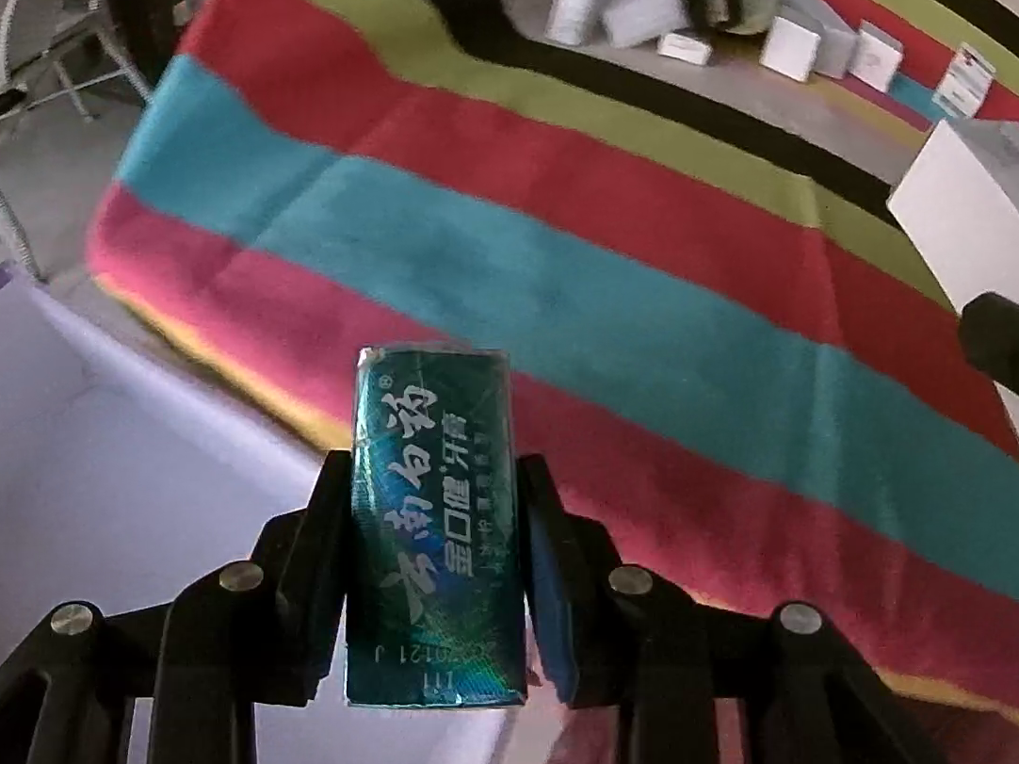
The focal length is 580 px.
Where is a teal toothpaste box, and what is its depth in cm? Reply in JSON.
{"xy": [433, 522], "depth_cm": 9.1}
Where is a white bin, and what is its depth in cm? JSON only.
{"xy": [47, 465], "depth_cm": 26.7}
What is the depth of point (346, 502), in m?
0.097
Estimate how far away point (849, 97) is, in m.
0.298
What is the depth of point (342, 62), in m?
0.243
